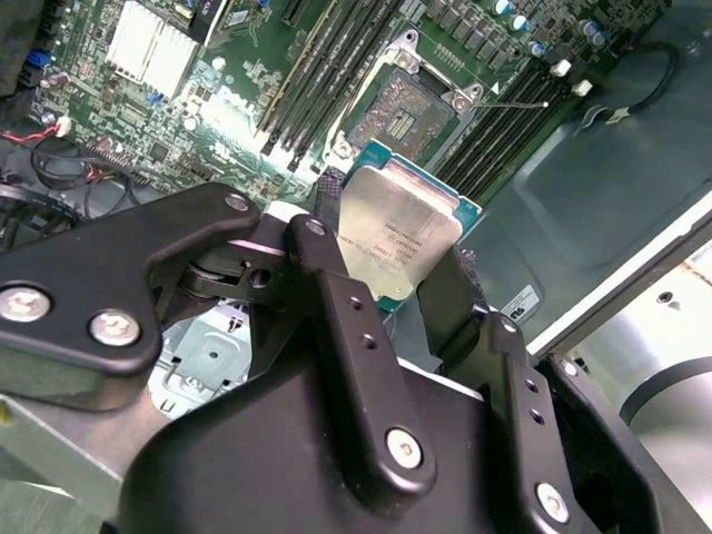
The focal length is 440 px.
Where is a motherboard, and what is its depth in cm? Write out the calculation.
Pixel: (250, 95)
Edges: (33, 102), (580, 102)
Apparent span = 580 - 33 = 547 px
Real span: about 36.9 cm
Depth = focal length * real span / apparent span = 440 * 36.9 / 547 = 29.7 cm
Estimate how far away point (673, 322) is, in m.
0.359
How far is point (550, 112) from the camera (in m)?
0.298
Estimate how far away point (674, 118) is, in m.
0.221
